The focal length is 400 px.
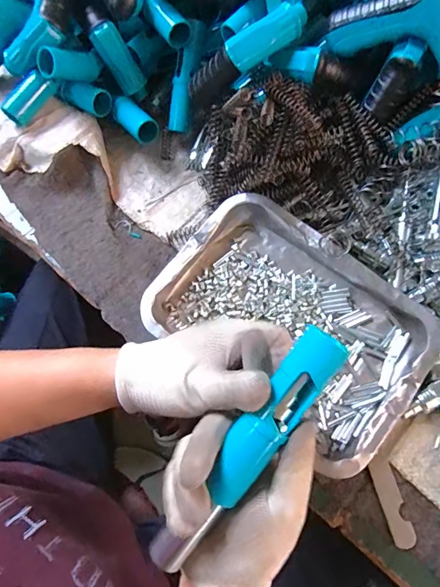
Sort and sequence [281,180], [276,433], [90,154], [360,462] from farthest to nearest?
[90,154]
[281,180]
[360,462]
[276,433]

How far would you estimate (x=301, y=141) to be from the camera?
382 millimetres

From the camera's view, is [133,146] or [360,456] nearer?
[360,456]

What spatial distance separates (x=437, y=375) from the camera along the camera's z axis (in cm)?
38.8

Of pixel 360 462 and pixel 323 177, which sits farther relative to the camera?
pixel 323 177

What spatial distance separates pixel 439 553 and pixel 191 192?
42.7 centimetres

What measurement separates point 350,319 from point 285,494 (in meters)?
0.215

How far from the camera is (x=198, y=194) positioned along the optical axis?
1.568 ft

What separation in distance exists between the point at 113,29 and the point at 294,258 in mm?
322

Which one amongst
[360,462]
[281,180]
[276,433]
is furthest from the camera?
[281,180]

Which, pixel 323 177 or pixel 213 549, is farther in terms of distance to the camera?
pixel 323 177

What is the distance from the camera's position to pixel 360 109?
0.407 metres

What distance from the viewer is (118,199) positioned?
469 mm

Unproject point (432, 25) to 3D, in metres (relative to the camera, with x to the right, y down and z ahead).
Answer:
(0.188, -0.237, 0.347)

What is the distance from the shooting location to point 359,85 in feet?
1.419

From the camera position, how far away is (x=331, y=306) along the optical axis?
0.417 m

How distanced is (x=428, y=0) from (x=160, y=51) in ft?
0.941

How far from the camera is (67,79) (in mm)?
454

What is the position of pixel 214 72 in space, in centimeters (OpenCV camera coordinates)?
(-0.5, -22.6, 40.4)

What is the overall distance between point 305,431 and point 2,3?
527 millimetres

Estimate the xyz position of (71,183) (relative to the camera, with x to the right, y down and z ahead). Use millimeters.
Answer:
(-174, -130, 471)

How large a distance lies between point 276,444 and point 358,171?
296 millimetres

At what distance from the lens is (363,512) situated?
359 mm
